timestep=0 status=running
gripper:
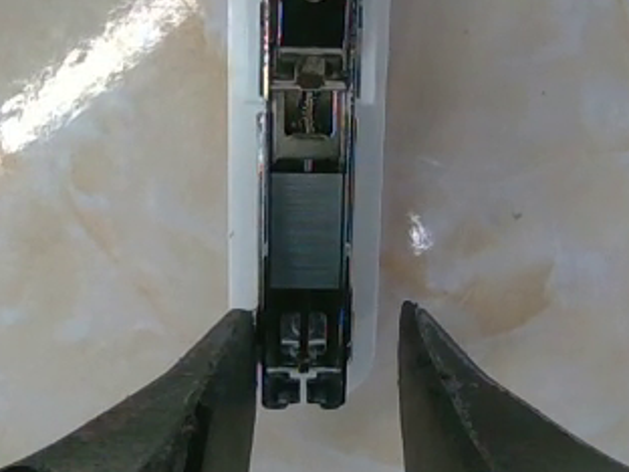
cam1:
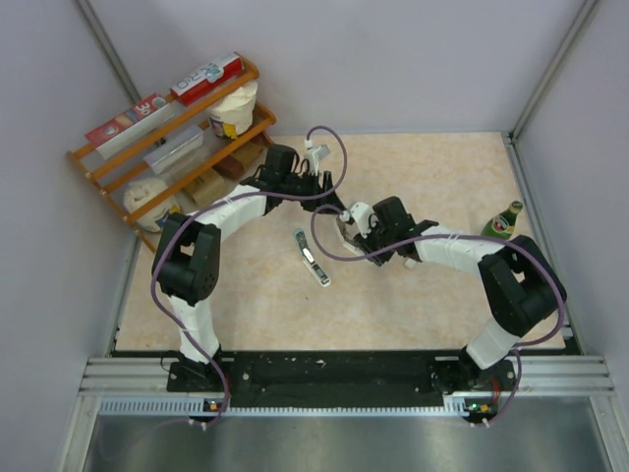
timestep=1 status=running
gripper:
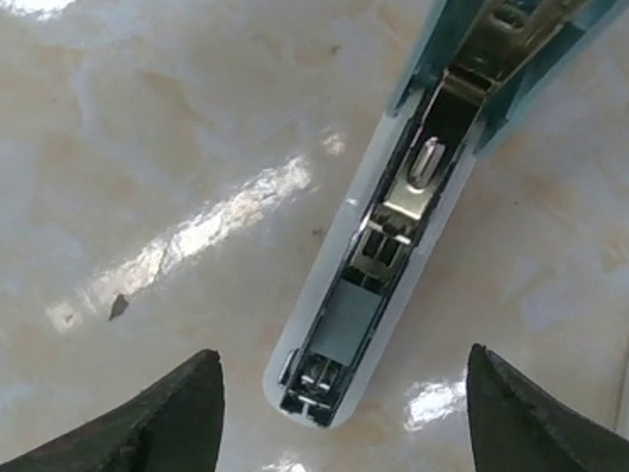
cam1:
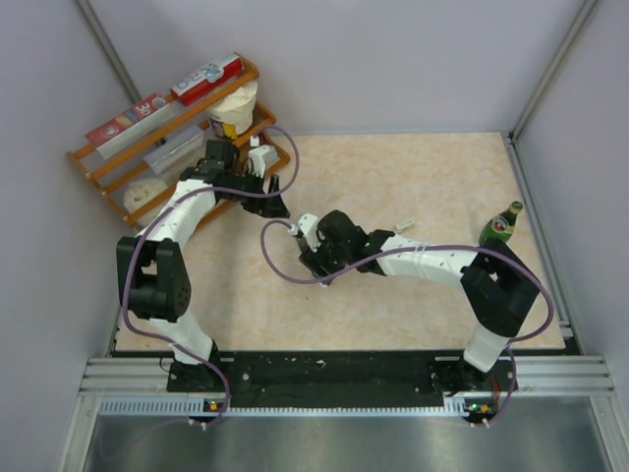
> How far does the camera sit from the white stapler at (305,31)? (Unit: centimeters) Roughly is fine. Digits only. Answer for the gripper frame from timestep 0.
12
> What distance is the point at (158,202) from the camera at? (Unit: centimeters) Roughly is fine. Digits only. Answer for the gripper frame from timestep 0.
16
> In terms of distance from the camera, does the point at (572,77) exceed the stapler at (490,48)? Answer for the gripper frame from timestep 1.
yes
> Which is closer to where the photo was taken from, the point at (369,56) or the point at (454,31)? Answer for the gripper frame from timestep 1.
point at (454,31)
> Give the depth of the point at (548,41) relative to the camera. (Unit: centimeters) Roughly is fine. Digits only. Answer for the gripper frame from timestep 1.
11
